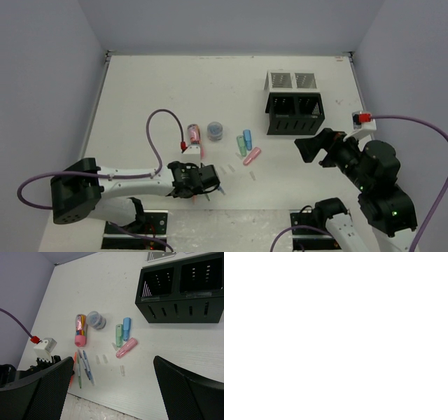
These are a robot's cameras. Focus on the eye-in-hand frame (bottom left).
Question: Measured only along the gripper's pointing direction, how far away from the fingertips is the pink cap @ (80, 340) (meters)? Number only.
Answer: 0.250

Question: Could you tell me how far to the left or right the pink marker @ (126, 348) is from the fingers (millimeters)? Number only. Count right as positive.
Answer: +38

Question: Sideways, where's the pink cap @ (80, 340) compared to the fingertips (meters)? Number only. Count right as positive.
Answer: -0.130

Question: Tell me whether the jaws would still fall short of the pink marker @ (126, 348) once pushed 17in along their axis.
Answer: No.

